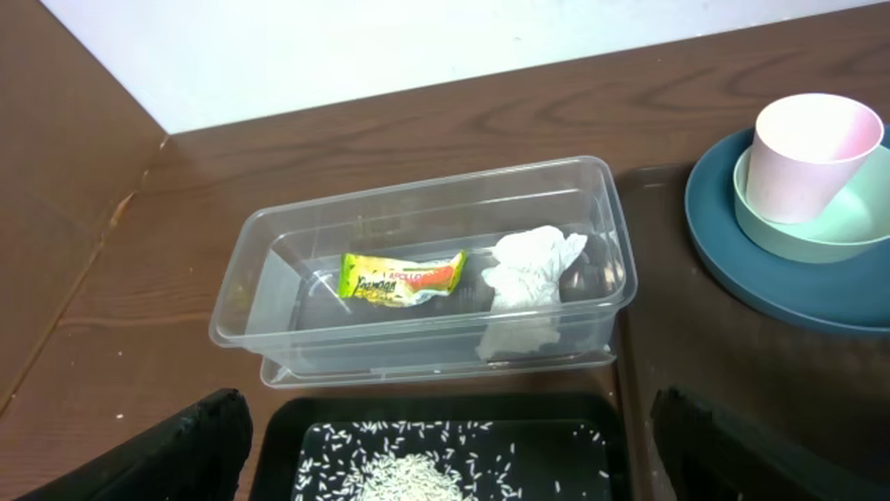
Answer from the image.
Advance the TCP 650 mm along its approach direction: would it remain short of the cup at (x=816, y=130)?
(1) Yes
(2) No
2
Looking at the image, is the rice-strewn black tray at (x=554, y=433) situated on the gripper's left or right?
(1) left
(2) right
2
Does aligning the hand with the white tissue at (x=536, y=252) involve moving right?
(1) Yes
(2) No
1
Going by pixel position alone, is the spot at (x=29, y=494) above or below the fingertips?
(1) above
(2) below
2
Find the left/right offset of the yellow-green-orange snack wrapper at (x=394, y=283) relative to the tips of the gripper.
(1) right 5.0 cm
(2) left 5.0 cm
2
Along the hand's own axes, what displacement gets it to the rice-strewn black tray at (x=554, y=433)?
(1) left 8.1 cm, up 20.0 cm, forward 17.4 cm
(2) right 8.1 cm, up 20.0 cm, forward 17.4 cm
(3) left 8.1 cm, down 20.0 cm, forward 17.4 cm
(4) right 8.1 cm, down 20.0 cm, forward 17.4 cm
4
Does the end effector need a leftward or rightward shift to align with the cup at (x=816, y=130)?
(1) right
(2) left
1
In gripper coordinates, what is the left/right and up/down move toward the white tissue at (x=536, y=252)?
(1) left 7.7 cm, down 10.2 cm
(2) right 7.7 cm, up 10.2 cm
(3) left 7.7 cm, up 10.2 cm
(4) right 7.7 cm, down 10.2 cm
4
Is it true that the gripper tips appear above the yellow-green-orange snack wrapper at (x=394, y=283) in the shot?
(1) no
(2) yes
1
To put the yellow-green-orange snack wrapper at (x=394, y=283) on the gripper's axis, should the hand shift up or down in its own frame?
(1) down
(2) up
1
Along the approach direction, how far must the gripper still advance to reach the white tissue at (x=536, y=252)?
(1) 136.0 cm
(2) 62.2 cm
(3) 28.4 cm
3
